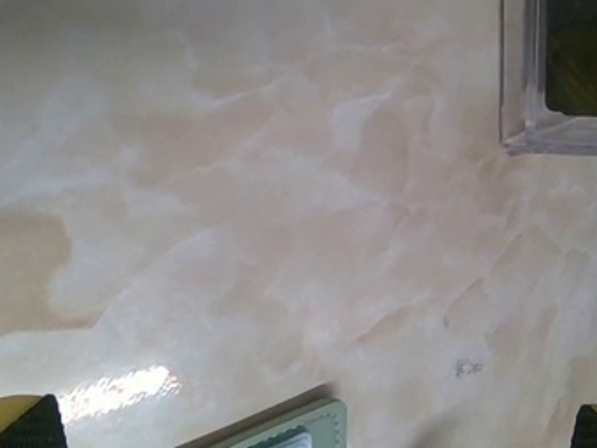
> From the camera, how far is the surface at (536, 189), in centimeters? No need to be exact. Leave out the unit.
24
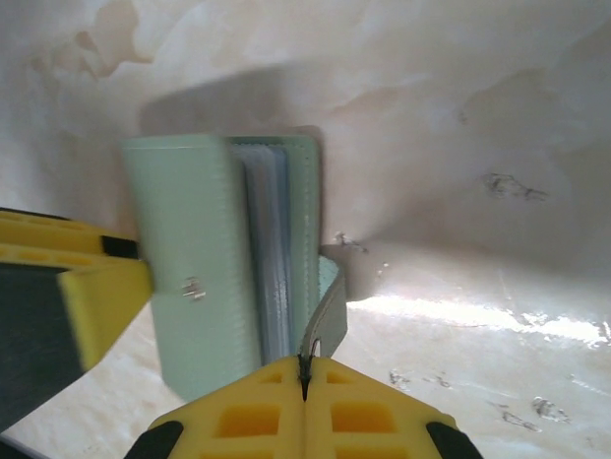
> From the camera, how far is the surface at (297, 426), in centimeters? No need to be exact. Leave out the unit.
6
